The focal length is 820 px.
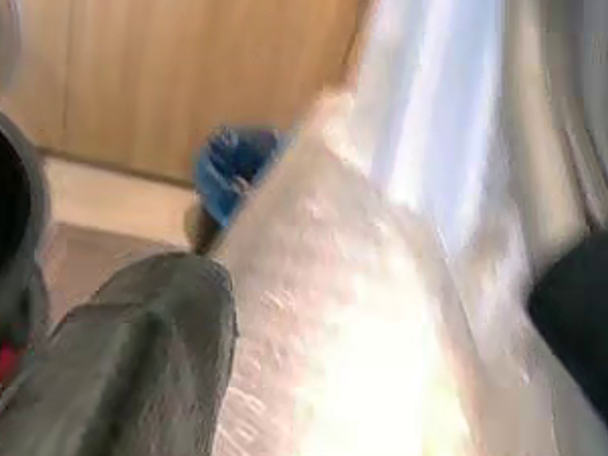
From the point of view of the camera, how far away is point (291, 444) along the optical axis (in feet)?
0.635

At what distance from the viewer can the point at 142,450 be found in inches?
2.62

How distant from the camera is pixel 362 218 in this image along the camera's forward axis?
0.249 m

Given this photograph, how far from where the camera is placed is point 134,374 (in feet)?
0.224

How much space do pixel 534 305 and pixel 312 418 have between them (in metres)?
0.101

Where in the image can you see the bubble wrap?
(360, 412)

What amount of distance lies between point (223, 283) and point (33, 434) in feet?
0.130

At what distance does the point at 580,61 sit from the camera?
0.546 feet

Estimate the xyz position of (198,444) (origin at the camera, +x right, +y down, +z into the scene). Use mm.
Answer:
(-10, 22, 84)

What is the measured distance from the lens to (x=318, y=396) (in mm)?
202

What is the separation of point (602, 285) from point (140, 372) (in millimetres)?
58

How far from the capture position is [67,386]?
0.066 meters

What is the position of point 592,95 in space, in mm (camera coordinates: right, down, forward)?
(59, -27, 164)

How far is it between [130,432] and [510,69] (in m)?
0.123

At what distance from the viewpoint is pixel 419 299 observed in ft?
0.695
